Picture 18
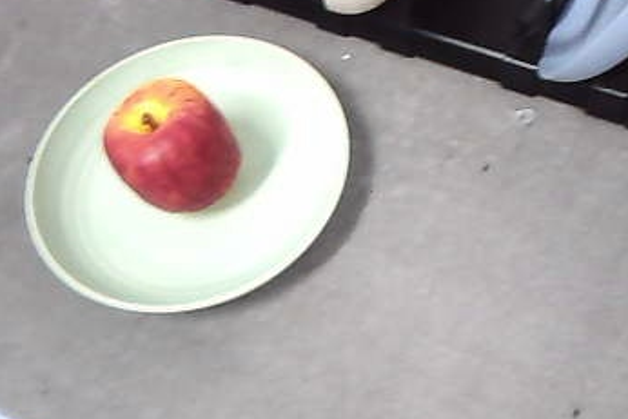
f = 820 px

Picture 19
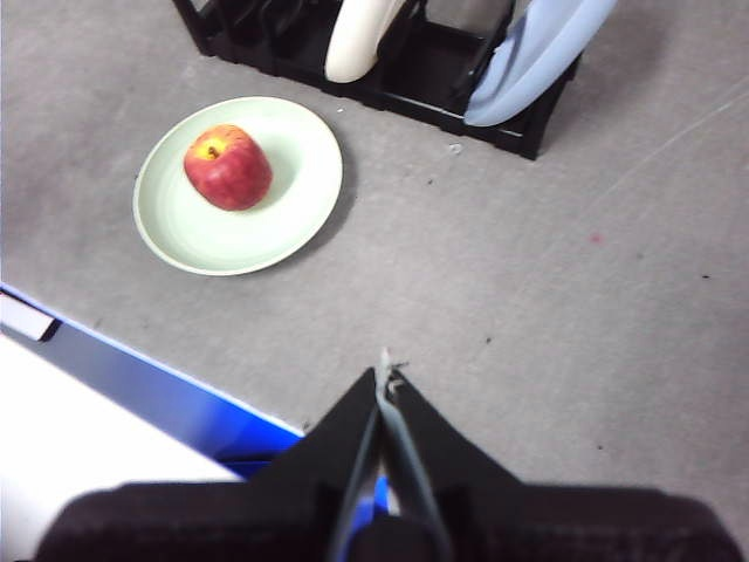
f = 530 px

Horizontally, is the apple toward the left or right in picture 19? left
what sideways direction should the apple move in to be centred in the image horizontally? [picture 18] right
